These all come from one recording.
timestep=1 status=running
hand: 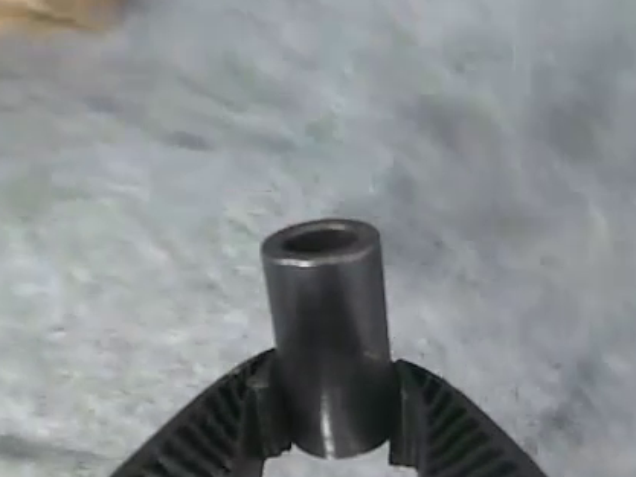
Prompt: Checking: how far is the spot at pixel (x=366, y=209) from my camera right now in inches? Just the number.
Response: 5.8

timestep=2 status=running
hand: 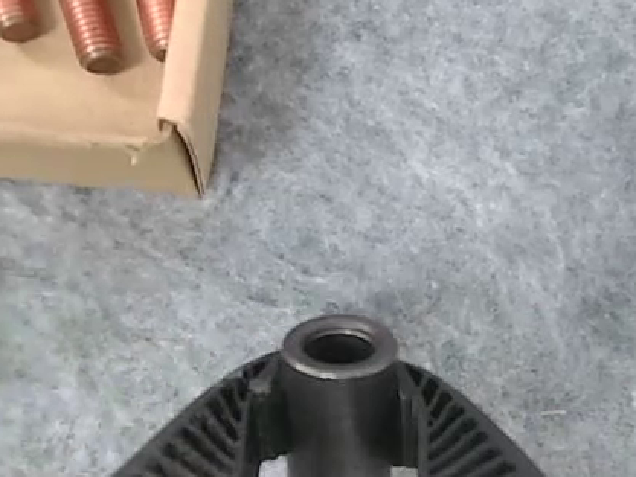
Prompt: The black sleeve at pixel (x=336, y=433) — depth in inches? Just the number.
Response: 4.5

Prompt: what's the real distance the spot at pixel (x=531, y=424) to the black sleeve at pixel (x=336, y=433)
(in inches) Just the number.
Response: 2.2

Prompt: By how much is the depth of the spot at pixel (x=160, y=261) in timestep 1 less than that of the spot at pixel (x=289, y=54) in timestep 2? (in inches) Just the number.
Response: 1.0

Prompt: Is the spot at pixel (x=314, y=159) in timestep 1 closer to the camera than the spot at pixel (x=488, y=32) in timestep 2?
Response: Yes.

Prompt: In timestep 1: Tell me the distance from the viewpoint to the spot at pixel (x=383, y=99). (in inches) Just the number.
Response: 5.7

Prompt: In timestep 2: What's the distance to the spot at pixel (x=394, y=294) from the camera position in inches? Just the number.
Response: 6.1

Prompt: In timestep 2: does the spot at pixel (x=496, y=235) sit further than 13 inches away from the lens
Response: No.

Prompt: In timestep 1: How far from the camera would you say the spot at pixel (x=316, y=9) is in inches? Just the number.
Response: 5.7

